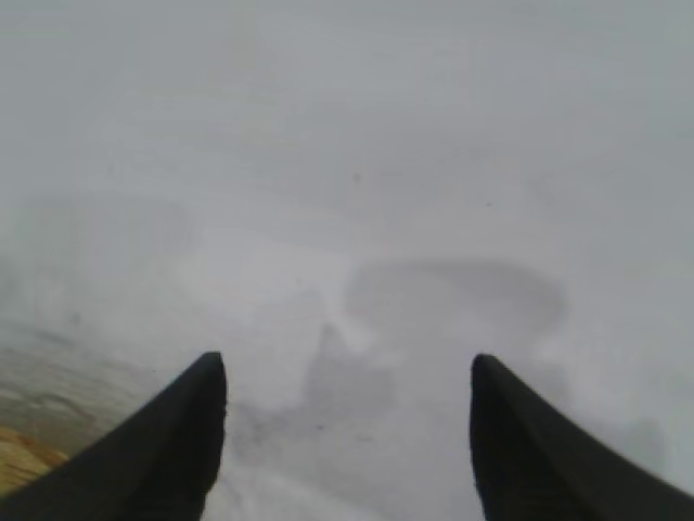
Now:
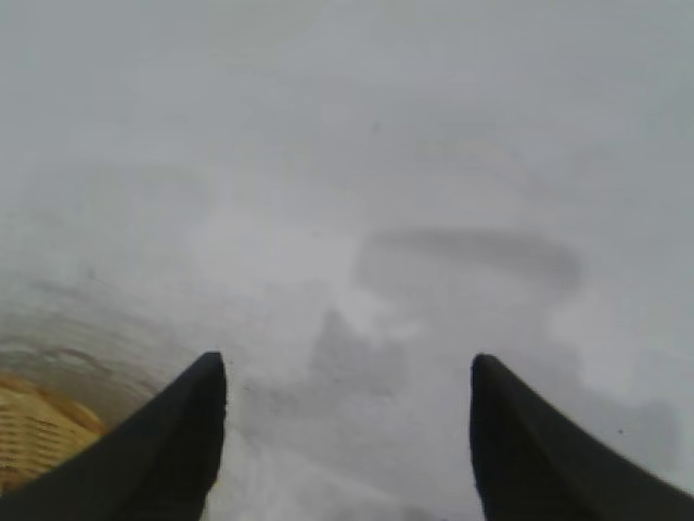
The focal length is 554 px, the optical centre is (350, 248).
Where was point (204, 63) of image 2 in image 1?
[191, 114]
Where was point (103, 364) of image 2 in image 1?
[86, 409]
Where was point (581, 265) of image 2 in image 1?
[554, 309]
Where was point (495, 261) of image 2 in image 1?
[472, 305]
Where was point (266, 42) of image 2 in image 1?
[251, 95]
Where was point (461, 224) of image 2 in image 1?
[439, 269]
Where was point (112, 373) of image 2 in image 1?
[95, 419]
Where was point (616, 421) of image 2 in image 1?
hidden
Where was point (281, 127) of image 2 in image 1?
[265, 175]
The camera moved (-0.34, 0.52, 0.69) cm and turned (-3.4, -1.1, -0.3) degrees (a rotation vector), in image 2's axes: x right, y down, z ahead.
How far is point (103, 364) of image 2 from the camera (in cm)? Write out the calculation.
Match in image 1: (86, 409)
Lens distortion: small
Without the rotation = (86, 409) rotated by (3.4, 1.1, 0.3) degrees = (102, 371)
Disparity in y = 371 - 364 = 7 px, too small to triangulate
Depth by eye ~ 25.4 cm
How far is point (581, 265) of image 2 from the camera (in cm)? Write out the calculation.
Match in image 1: (554, 309)
Lens distortion: small
Without the rotation = (554, 309) rotated by (3.4, 1.1, 0.3) degrees = (565, 277)
Disparity in x = 565 - 581 = -16 px
Pixels from centre = 565 - 350 = 215 px
Depth = (focal length * move right - pixels from centre * move ahead) / disparity = (554 * (-0.34) - 215 * 0.69) / (-16) = (-188.36 - 148.35) / (-16) = -336.71 / (-16) = 21.0 cm
